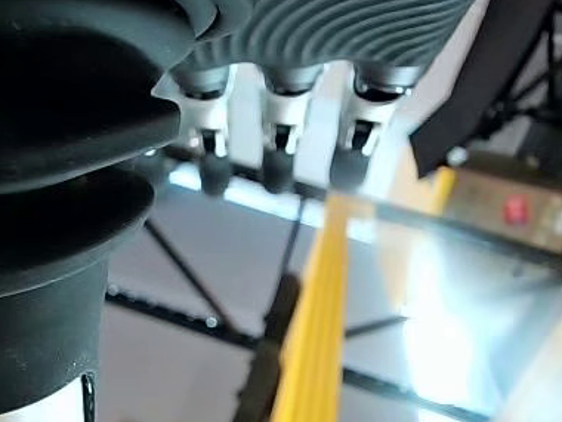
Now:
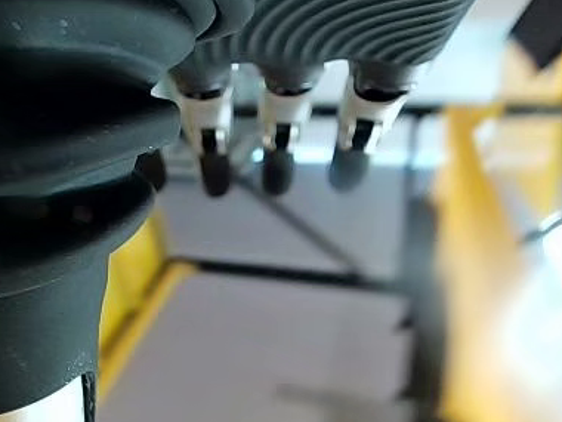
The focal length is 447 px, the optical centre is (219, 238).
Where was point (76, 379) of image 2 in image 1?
on the gripper
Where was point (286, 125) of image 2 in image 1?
on the gripper
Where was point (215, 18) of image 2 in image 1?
on the gripper
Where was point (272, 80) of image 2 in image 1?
on the gripper
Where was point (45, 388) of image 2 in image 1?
on the gripper
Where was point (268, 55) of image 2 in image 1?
on the gripper
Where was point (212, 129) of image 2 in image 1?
on the gripper
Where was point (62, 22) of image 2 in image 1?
on the gripper
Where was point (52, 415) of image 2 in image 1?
on the gripper
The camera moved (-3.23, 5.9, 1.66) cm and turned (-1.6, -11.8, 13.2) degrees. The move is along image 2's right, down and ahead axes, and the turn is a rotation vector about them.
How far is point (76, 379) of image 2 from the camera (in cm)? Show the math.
Match in image 1: it moves with the camera, so can't triangulate
Depth ≈ 7.5 cm
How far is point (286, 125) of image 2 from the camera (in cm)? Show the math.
Match in image 1: it moves with the camera, so can't triangulate
Depth ≈ 16.5 cm
